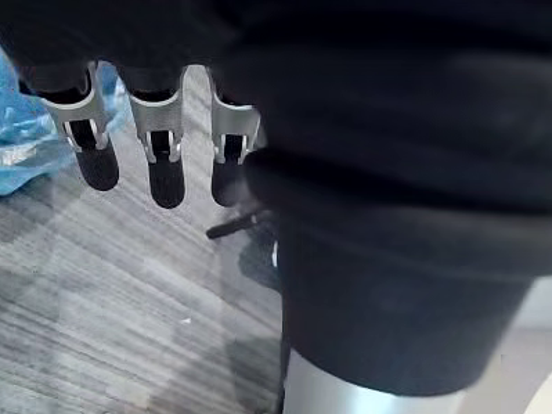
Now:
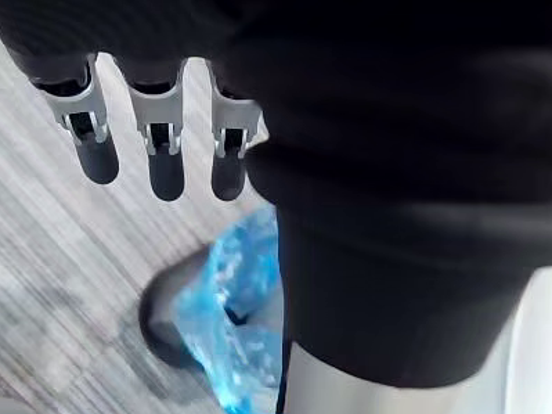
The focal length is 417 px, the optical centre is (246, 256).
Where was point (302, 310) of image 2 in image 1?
on the gripper
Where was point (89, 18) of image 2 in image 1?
on the gripper
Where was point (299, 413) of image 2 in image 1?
on the gripper
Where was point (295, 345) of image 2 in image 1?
on the gripper
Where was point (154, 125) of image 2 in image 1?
on the gripper
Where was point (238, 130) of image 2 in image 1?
on the gripper
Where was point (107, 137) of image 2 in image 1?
on the gripper
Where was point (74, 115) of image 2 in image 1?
on the gripper
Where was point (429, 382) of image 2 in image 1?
on the gripper
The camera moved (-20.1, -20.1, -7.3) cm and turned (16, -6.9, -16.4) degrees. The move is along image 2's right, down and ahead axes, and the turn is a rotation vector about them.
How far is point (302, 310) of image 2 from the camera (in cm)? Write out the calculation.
Same point in image 1: it moves with the camera, so can't triangulate
Depth ≈ 6.8 cm
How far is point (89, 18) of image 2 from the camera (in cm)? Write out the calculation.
Same point in image 1: it moves with the camera, so can't triangulate
Depth ≈ 7.0 cm
